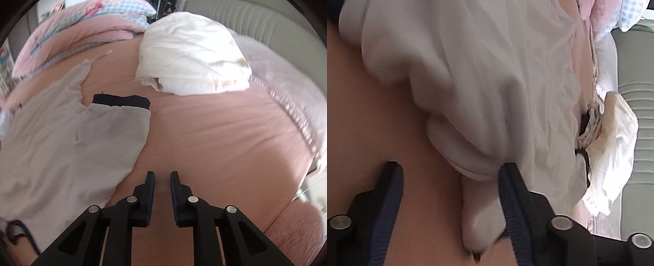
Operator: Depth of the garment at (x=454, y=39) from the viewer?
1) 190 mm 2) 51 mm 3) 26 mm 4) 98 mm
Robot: 4
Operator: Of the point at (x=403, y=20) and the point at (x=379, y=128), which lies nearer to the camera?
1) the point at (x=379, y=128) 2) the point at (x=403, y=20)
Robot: 2
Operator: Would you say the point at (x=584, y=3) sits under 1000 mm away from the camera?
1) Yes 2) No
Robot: 1
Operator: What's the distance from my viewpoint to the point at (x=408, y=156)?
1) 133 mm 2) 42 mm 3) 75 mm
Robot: 1
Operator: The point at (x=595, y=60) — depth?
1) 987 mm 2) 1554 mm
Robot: 1
